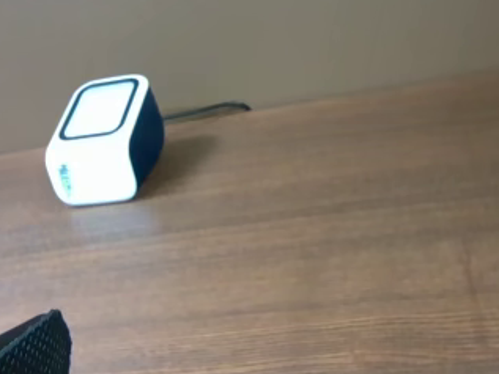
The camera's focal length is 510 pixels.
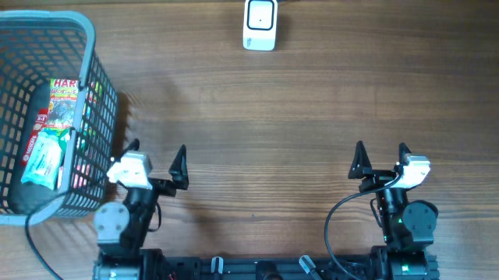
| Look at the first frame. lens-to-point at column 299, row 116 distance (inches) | 23 |
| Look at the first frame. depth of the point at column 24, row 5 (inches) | 24 |
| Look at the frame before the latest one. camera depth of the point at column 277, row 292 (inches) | 14 |
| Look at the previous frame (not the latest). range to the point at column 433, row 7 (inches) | 21 |
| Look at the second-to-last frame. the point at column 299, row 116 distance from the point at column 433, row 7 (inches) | 8 |
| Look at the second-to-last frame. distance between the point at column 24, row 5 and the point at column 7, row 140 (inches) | 8 |
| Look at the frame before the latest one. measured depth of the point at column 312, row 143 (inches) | 21 |
